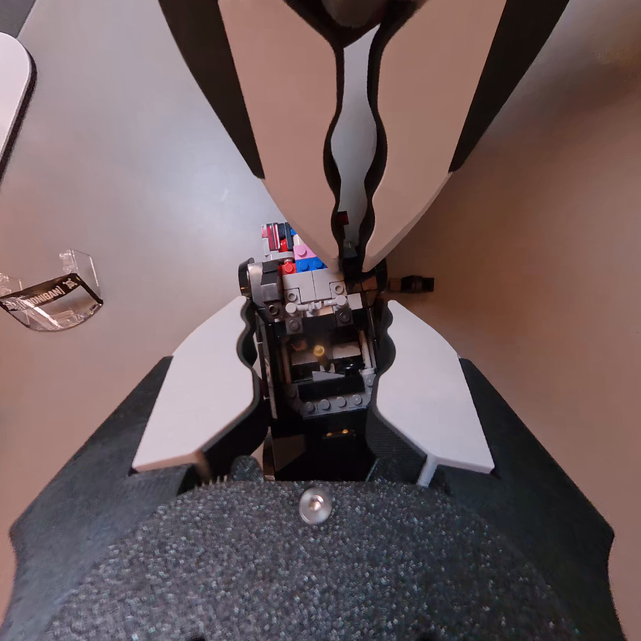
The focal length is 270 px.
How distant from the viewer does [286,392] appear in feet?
0.446

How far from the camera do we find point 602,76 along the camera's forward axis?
174 millimetres

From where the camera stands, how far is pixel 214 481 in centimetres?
6.7

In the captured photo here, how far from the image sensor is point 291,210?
0.328 feet

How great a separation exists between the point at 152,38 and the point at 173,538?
0.923 feet

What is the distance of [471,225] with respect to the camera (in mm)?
168

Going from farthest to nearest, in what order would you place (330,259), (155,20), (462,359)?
(155,20) > (330,259) > (462,359)

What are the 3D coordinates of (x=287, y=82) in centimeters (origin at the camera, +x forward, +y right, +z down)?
(7.2, -0.9, -6.4)

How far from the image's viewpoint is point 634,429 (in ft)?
0.507

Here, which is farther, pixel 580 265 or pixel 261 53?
pixel 580 265

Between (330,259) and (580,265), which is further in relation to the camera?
(580,265)

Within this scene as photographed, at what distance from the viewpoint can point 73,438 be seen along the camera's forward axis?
0.161 m

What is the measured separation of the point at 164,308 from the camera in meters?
0.167

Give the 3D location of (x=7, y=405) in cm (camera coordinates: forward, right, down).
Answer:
(16.3, -19.0, 5.1)

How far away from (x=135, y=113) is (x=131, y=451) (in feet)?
0.721

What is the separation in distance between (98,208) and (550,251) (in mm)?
285

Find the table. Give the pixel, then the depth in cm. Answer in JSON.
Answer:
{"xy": [139, 173], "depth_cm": 17.5}

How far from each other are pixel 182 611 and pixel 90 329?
0.597ft
